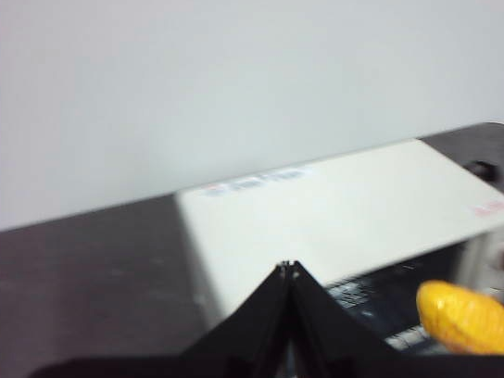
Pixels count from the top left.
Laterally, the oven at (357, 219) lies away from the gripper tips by seventy-three millimetres to the right.
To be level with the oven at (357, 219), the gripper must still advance three hundred fourteen millimetres.
